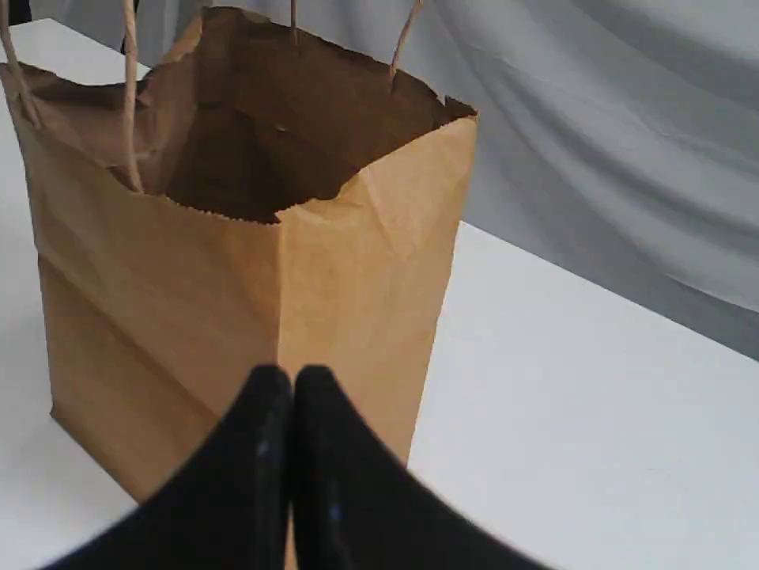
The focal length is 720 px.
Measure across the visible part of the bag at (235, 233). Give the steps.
Real span ≈ 23.7 cm
Endpoints: (39, 263), (465, 200)
Span in the image = √((465 − 39)² + (263 − 200)²) = 431 px
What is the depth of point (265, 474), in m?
0.082
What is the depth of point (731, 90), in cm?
107.9
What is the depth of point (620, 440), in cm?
54.5
